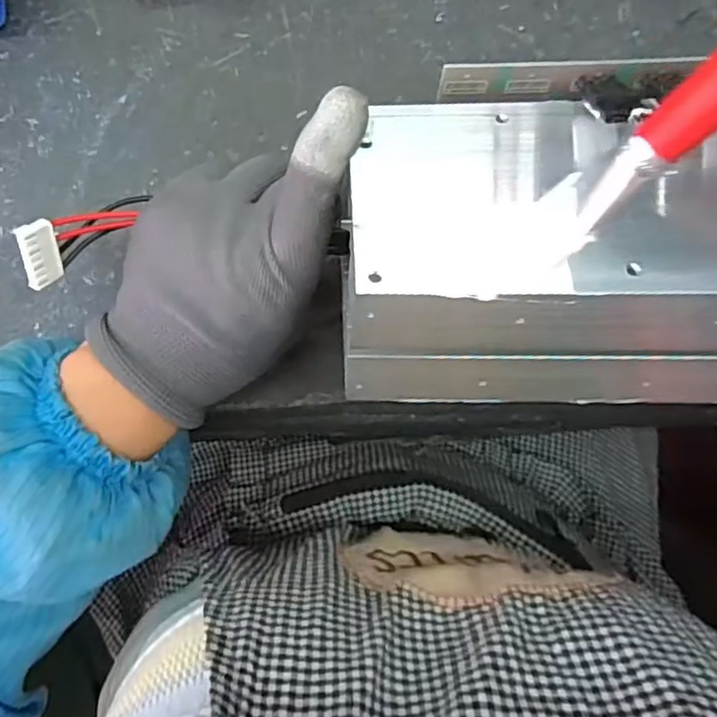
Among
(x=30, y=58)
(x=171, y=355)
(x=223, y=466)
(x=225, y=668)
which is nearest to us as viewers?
(x=225, y=668)

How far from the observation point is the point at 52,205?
311 millimetres

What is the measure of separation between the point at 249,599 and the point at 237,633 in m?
0.018

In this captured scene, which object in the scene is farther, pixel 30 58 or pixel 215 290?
pixel 30 58

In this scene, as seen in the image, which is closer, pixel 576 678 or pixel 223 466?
pixel 576 678

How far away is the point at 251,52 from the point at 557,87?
0.171 meters

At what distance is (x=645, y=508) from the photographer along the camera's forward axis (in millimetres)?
562

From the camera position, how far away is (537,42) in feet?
1.085

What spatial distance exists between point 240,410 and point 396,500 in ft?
0.410

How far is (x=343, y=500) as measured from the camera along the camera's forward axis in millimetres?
409

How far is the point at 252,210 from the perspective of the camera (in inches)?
9.39

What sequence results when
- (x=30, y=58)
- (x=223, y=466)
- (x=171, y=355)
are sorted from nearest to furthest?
(x=171, y=355) < (x=30, y=58) < (x=223, y=466)

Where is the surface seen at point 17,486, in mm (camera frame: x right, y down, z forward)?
(-129, 47, 233)

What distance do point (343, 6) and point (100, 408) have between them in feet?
0.803

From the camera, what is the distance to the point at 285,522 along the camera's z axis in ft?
1.304

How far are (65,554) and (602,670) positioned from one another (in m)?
0.191

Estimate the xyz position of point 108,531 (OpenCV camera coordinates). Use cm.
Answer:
(-9.9, 6.5, 25.1)

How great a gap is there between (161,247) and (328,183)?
3.05 inches

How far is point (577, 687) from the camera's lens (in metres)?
0.243

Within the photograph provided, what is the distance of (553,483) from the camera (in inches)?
20.35

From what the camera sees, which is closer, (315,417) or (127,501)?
(127,501)

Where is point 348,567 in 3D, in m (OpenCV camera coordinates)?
(-0.007, 0.086, 0.296)

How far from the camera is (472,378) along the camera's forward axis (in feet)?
0.892
